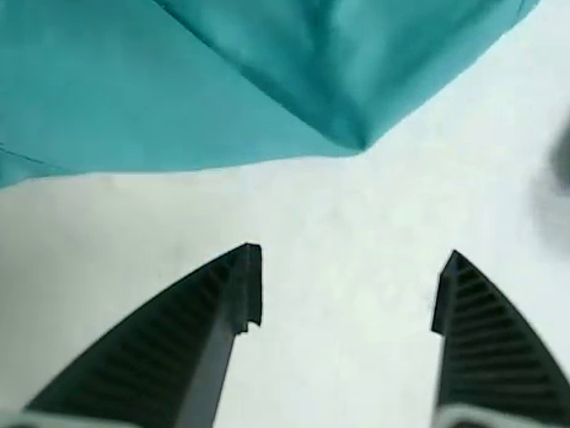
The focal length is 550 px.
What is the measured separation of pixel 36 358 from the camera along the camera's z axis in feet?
0.821

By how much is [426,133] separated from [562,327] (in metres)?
0.104

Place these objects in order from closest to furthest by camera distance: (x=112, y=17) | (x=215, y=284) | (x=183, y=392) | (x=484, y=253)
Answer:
(x=183, y=392) < (x=215, y=284) < (x=112, y=17) < (x=484, y=253)

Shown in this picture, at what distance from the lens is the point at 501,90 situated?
0.640ft

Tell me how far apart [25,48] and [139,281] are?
0.324 ft

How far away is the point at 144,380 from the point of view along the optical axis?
0.090 metres

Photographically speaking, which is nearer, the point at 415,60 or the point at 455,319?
the point at 455,319

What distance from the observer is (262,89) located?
0.196 m

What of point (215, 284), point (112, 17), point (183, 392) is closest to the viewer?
point (183, 392)

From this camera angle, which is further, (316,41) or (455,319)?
(316,41)

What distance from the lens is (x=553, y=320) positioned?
231mm

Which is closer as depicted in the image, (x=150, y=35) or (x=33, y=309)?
(x=150, y=35)

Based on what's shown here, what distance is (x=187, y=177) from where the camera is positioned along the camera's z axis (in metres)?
0.213

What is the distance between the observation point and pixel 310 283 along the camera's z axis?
0.229 metres

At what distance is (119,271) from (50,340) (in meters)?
0.048

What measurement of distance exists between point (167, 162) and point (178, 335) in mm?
119

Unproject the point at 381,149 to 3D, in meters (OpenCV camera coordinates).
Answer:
(0.036, -0.024, 0.205)

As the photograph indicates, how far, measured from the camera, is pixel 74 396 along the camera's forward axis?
0.085 m

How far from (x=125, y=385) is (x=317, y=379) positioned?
0.560 feet

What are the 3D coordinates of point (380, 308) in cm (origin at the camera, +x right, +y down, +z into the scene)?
(4.0, 3.9, 23.2)

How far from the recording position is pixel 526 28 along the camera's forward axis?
187 millimetres

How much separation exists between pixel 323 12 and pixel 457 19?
4.6 centimetres

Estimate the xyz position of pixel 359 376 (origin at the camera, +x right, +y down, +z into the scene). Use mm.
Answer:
(33, 71, 247)
